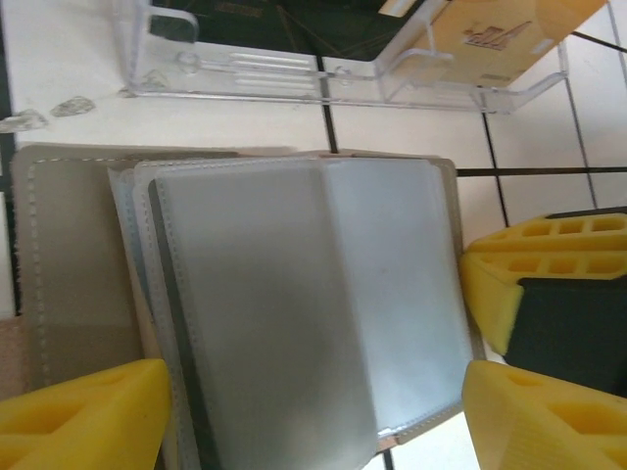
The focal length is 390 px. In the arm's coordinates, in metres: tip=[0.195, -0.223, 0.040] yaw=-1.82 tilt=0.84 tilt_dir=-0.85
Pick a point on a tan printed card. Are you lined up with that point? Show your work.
Tan printed card: pixel (490, 39)
Where the gripper would land if it went straight down: (276, 368)
Gap right in the image ~ 0.088 m
Gap up in the image ~ 0.132 m
Image right, in the arm's axes = (cos(yaw), sin(yaw)) = (cos(-1.82), sin(-1.82)) = (-0.247, -0.969)
Image up, in the arm's axes = (-sin(yaw), cos(yaw)) = (0.969, -0.247)
Move = gap right * image right + gap up * image up = 0.088 * (-0.247, -0.969) + 0.132 * (0.969, -0.247) = (0.106, -0.118) m
Goal = tip + move = (0.195, -0.223) + (0.106, -0.118) = (0.301, -0.341) m
Length of the move = sqrt(0.106**2 + (-0.118)**2) = 0.159 m
Lined up (within 0.02 m)? 0.159 >= 0.02, so no
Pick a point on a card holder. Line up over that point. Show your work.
Card holder: pixel (294, 304)
Where the gripper would land if it went straight down: (276, 368)
Gap right in the image ~ 0.005 m
Gap up in the image ~ 0.019 m
Image right, in the arm's axes = (cos(yaw), sin(yaw)) = (cos(-1.82), sin(-1.82)) = (-0.247, -0.969)
Image up, in the arm's axes = (-sin(yaw), cos(yaw)) = (0.969, -0.247)
Move = gap right * image right + gap up * image up = 0.005 * (-0.247, -0.969) + 0.019 * (0.969, -0.247) = (0.017, -0.010) m
Goal = tip + move = (0.195, -0.223) + (0.017, -0.010) = (0.212, -0.233) m
Length of the move = sqrt(0.017**2 + (-0.010)**2) = 0.01972 m
Lined up to begin with (within 0.02 m)? 0.01972 < 0.02, so yes
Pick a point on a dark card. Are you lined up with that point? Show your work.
Dark card: pixel (245, 20)
Where the gripper would land if it went straight down: (276, 368)
Gap right in the image ~ -0.016 m
Gap up in the image ~ 0.104 m
Image right, in the arm's axes = (cos(yaw), sin(yaw)) = (cos(-1.82), sin(-1.82)) = (-0.247, -0.969)
Image up, in the arm's axes = (-sin(yaw), cos(yaw)) = (0.969, -0.247)
Move = gap right * image right + gap up * image up = -0.016 * (-0.247, -0.969) + 0.104 * (0.969, -0.247) = (0.105, -0.010) m
Goal = tip + move = (0.195, -0.223) + (0.105, -0.010) = (0.300, -0.233) m
Length of the move = sqrt(0.105**2 + (-0.010)**2) = 0.105 m
Lined up (within 0.02 m)? 0.105 >= 0.02, so no
